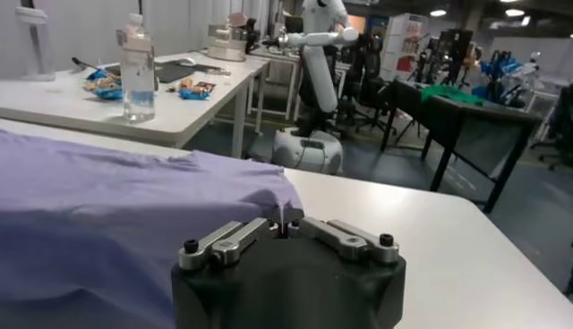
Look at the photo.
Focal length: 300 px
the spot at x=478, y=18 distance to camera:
558.7 cm
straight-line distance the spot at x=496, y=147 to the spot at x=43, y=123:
259.6 cm
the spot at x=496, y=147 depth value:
219.4 cm
